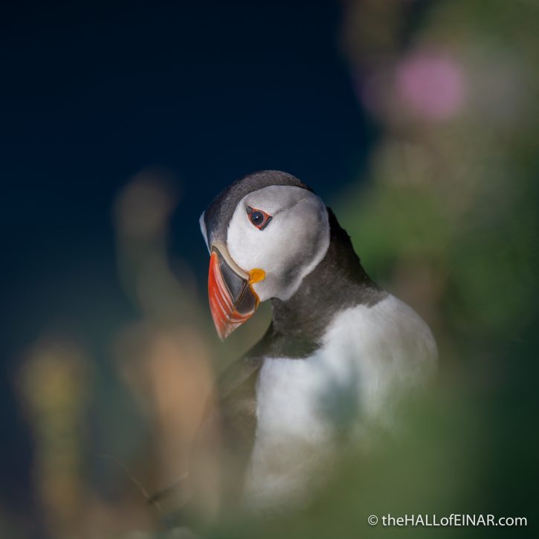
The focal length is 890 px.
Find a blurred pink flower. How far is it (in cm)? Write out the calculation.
Position in the image: (430, 85)
Endpoints: (402, 61), (459, 108)
Apparent span = √((459 − 402)² + (108 − 61)²) = 74 px
Actual span ≈ 2.6 cm
Distance from the camera = focal length × actual span / apparent span = 890 × 2.6 / 74 = 31.3 cm
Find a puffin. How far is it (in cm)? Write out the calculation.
Position in the image: (304, 340)
Endpoints: (283, 173), (307, 500)
Apparent span = √((307 − 283)² + (500 − 173)²) = 328 px
Actual span ≈ 18.3 cm
Distance from the camera = focal length × actual span / apparent span = 890 × 18.3 / 328 = 49.7 cm
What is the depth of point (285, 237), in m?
0.503
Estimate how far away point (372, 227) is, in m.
0.333
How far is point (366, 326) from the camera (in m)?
0.496
